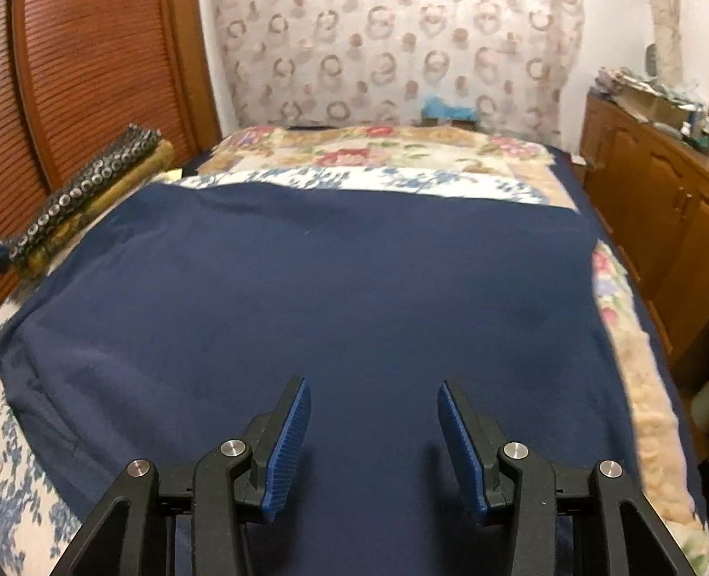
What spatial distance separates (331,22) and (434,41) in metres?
0.63

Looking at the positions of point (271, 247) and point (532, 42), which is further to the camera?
point (532, 42)

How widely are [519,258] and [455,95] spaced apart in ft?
6.47

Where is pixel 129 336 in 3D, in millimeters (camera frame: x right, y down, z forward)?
(-161, 33, 196)

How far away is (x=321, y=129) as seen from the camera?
1.40 metres

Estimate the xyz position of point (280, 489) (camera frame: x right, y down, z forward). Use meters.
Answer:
(-0.020, 0.052, 0.073)

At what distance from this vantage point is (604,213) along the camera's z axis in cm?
142.5

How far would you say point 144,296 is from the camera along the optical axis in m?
0.23

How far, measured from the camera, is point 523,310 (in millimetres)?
164

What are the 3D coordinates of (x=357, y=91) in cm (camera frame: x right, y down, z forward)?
(0.3, -124.6, 184.0)

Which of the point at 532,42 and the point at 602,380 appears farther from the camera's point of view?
the point at 532,42

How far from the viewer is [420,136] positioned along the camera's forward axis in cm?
125.3

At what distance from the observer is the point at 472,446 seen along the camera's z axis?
0.250 feet

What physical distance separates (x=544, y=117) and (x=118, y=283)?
2.19 m

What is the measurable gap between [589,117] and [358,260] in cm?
217.2

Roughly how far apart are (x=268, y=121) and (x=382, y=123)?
0.80 meters

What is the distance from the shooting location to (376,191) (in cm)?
29.8

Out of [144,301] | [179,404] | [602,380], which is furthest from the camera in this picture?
[144,301]

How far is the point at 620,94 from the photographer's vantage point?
106.6cm

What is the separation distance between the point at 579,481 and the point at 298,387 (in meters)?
0.09

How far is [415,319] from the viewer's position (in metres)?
0.18

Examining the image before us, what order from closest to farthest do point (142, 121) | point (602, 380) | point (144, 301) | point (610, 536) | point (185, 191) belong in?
point (610, 536), point (602, 380), point (144, 301), point (185, 191), point (142, 121)

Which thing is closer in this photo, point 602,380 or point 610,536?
point 610,536
